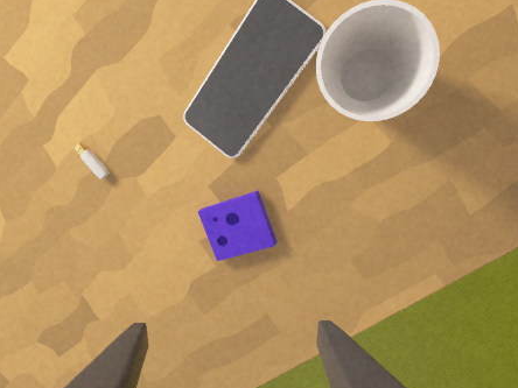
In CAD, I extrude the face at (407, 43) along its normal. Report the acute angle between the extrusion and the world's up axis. 85°
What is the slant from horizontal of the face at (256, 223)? 0°
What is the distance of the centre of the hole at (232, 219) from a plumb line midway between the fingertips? 60 mm
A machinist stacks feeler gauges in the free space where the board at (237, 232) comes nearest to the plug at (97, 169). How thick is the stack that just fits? 112 mm
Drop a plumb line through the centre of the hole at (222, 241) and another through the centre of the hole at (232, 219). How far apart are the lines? 27 mm
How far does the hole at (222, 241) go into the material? 8 mm
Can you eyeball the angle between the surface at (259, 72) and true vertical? 90°
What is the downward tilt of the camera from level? 72°
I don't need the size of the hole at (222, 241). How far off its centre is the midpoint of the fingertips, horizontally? 78 mm
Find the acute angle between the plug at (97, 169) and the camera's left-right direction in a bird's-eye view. 48°
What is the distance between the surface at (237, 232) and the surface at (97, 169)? 169 mm
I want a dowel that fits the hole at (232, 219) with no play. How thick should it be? 14 mm
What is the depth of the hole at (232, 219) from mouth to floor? 7 mm
